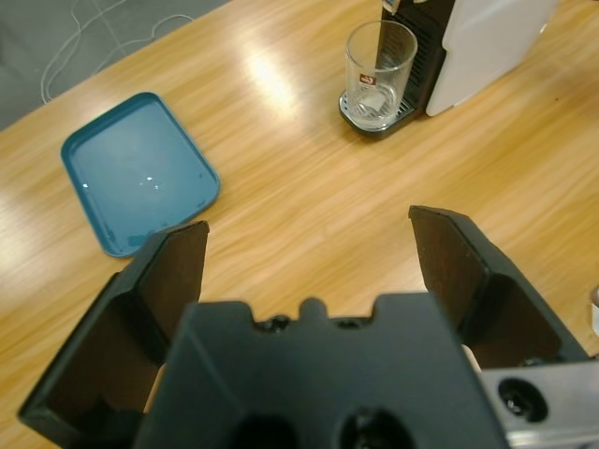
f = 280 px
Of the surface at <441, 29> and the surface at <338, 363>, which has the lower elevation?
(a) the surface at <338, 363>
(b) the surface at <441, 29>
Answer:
b
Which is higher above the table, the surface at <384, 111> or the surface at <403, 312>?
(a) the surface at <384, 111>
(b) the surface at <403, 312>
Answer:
b
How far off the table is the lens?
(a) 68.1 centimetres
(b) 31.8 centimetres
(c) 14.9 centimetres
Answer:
b
